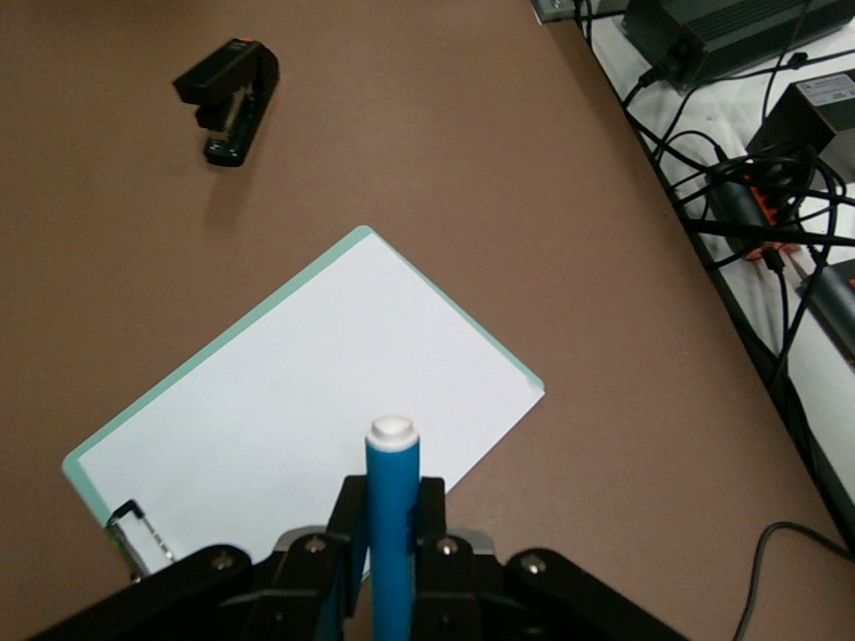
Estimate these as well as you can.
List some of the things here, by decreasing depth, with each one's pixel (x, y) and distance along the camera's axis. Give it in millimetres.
black stapler: [233, 87]; 472 mm
black power adapter: [818, 112]; 442 mm

